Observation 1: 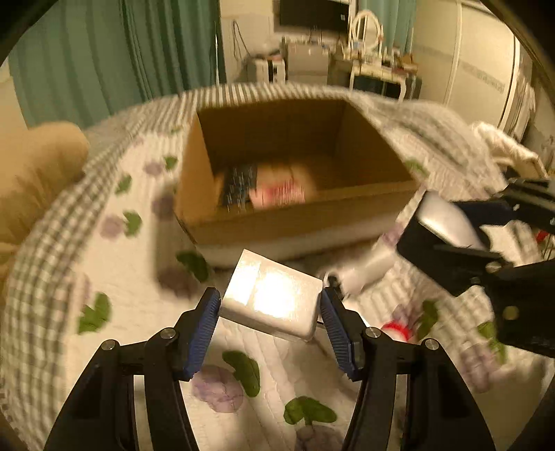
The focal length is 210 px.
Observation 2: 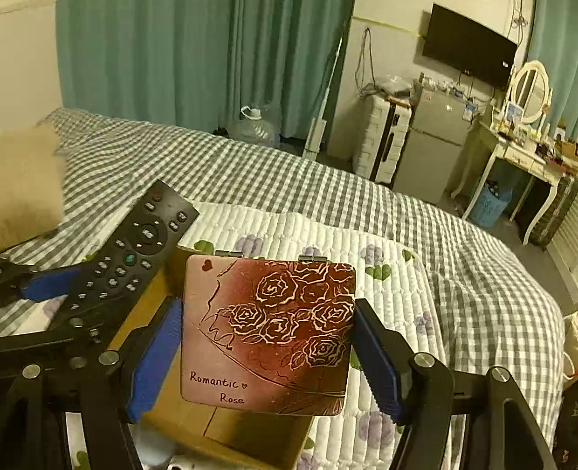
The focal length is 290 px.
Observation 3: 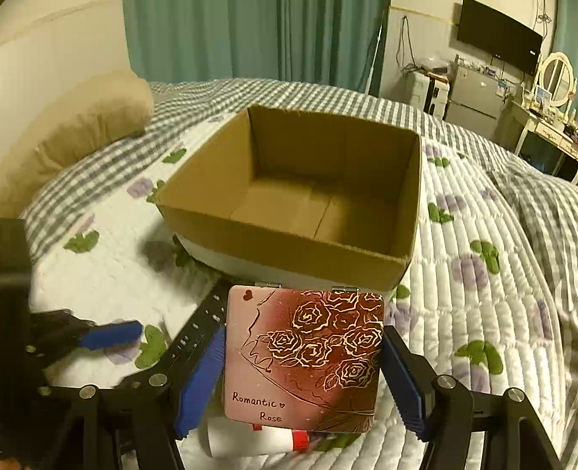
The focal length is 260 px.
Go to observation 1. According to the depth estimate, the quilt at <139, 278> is eighteen centimetres from the camera.
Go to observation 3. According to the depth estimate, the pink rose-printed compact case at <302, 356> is ten centimetres from the camera.
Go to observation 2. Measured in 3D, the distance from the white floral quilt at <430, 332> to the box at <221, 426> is twenty-nine centimetres.
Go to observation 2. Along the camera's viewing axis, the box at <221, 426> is twenty-seven centimetres out.
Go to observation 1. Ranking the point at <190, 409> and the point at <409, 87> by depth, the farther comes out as the point at <409, 87>.
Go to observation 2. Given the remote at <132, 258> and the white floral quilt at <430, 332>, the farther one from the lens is the white floral quilt.
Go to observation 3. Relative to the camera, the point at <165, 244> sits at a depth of twenty-nine centimetres.
